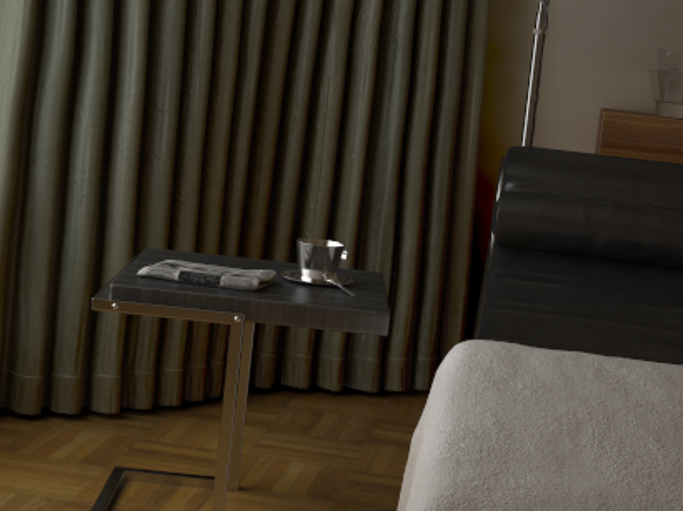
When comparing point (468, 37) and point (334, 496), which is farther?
point (468, 37)

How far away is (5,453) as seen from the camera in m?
3.37

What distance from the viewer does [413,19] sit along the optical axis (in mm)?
4148

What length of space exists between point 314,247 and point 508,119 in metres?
1.77

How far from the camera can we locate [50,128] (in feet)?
11.7

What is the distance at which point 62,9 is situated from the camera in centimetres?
350

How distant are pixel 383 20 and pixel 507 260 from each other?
3.35 feet

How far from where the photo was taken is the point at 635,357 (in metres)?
3.19

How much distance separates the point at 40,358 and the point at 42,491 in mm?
565

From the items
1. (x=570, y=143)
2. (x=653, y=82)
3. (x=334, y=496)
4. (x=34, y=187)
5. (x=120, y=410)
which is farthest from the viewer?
(x=570, y=143)

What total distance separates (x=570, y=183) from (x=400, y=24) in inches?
34.4

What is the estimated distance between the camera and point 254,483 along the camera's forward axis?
334 cm

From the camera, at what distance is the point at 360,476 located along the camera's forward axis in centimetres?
348

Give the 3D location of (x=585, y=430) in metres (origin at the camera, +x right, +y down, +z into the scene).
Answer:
(0.38, 0.27, 2.29)

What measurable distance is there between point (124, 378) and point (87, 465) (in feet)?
1.56

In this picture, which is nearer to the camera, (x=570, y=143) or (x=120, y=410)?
(x=120, y=410)

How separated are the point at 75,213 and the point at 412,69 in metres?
1.13

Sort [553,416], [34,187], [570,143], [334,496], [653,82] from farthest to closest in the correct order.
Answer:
1. [570,143]
2. [653,82]
3. [34,187]
4. [334,496]
5. [553,416]

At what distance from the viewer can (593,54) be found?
4.49m

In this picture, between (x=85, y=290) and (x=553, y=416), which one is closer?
(x=553, y=416)

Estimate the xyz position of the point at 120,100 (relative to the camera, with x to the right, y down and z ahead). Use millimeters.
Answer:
(-546, -384, 3634)

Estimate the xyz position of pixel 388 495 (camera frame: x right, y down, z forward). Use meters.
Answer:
(0.11, 0.54, 3.36)

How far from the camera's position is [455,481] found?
2173 mm
